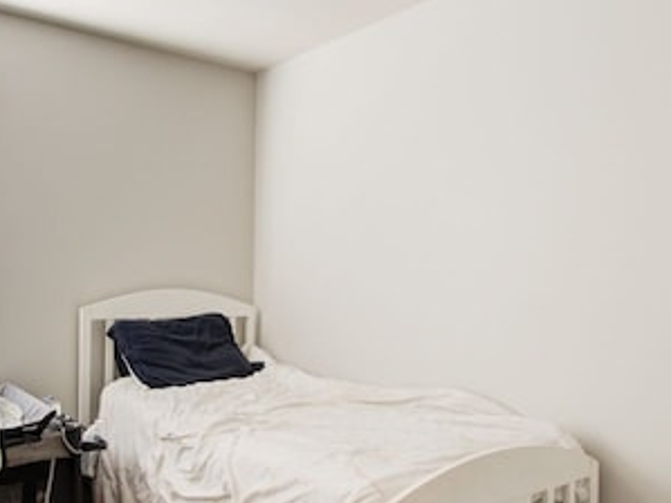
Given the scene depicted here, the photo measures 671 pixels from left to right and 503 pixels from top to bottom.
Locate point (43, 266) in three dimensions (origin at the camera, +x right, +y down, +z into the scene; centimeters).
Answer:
(-139, 7, 294)

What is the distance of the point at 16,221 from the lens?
286cm

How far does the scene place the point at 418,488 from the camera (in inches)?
62.6

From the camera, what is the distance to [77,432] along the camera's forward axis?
2228 millimetres

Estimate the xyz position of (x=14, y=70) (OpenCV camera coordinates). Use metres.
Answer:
(-1.49, -0.83, 2.90)

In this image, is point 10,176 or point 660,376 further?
point 10,176

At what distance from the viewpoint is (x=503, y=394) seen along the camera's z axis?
2550 mm

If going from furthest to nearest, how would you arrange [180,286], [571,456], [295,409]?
1. [180,286]
2. [295,409]
3. [571,456]

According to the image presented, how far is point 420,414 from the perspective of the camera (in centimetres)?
252

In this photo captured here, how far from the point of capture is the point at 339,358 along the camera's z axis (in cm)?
324

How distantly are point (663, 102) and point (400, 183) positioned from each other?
1.10 meters

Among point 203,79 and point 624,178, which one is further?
point 203,79

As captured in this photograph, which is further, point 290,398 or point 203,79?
point 203,79

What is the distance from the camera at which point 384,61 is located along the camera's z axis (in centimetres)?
311

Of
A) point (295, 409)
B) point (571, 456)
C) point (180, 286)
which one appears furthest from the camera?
point (180, 286)

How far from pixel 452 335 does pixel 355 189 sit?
35.1 inches

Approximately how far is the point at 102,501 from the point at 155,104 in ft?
6.57

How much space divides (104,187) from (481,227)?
1.82 meters

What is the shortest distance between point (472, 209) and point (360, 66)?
985 millimetres

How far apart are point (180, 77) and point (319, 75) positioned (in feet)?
2.46

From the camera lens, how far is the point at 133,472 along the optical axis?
8.19 feet

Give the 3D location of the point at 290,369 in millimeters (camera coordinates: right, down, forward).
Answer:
(-242, 614, 3308)

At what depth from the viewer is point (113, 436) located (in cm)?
270
